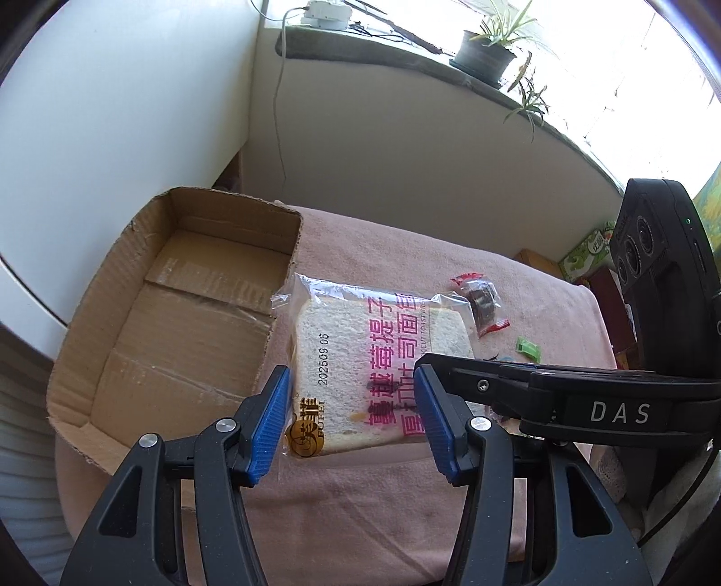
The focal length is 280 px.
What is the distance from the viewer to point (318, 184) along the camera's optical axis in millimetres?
708

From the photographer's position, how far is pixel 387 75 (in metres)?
0.454

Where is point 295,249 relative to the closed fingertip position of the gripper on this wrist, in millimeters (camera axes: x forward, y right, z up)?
(91, -49, 76)

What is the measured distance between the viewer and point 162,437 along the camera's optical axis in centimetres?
16.6

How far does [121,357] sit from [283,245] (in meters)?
0.203

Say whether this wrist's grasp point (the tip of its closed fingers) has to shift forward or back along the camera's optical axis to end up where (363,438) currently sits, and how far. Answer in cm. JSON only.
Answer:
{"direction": "back", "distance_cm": 2.5}

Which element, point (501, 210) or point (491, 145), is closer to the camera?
point (491, 145)

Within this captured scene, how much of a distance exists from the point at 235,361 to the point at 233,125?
54.2 cm

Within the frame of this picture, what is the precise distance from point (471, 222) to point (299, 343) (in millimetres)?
817

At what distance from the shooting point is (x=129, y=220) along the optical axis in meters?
0.256

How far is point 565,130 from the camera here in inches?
19.45

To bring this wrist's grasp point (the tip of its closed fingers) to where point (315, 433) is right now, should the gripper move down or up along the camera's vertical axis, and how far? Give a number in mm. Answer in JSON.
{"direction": "down", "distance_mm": 18}

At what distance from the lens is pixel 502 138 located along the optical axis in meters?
0.542

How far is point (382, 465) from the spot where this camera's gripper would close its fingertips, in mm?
134

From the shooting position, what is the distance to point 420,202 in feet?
2.441

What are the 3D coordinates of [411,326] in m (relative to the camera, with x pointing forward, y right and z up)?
(0.136, 0.028, -0.013)

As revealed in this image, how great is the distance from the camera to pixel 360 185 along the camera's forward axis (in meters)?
0.708

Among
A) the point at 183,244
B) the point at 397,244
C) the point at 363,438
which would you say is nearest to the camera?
the point at 363,438

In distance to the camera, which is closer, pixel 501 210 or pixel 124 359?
pixel 124 359

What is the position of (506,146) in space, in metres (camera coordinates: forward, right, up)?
(0.560, 0.390, 0.394)

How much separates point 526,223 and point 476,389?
0.884 metres

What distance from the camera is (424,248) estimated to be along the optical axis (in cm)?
35.1

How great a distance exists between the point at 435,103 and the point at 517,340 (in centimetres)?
53.4

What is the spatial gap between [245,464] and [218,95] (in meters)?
0.563

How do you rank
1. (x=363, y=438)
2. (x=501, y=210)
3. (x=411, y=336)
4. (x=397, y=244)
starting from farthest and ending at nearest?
1. (x=501, y=210)
2. (x=397, y=244)
3. (x=411, y=336)
4. (x=363, y=438)

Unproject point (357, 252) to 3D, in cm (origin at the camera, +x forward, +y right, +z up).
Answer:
(31.7, 0.2, 5.4)

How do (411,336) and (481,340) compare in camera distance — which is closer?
(411,336)
